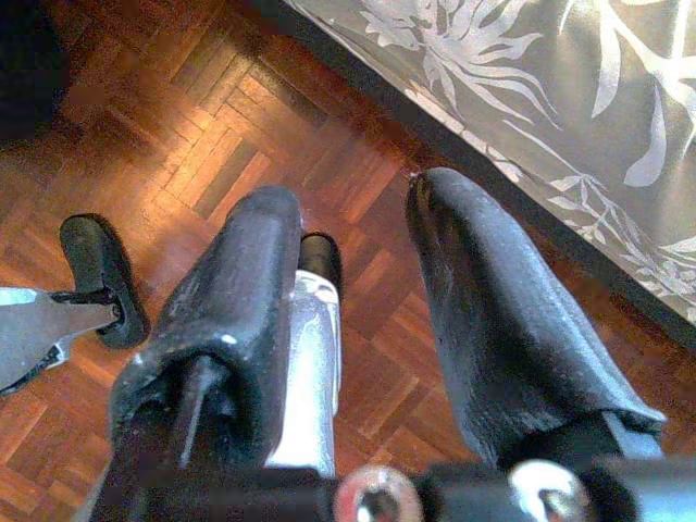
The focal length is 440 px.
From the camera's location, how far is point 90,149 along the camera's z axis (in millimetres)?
628

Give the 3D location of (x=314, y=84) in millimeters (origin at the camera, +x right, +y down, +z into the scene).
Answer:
(-46, -254, 637)

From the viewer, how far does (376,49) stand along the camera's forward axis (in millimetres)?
405

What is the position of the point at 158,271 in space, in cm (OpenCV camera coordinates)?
(-28.4, 2.2, 65.6)

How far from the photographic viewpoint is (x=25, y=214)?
2.090 ft

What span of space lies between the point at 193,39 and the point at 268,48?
0.107m

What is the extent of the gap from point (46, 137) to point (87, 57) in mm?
130

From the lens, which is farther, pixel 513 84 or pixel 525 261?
pixel 513 84

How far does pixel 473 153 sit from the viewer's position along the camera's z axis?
0.463m

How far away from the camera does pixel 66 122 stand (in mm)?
622

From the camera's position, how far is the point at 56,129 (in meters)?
0.623

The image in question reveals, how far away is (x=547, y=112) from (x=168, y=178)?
0.520 metres

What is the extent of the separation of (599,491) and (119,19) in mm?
752

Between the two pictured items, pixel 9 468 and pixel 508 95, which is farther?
pixel 9 468

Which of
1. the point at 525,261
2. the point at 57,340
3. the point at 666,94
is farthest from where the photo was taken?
the point at 57,340

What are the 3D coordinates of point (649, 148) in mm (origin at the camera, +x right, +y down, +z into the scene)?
(232, -83, 328)

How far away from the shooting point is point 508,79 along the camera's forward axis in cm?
34.0

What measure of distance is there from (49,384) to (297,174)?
511 mm

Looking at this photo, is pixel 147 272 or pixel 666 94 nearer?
pixel 666 94

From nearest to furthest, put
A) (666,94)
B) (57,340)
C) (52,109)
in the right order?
(666,94)
(57,340)
(52,109)

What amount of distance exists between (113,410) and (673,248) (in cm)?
49.0

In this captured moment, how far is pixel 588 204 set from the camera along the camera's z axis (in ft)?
1.374

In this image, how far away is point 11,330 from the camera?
36.9 centimetres
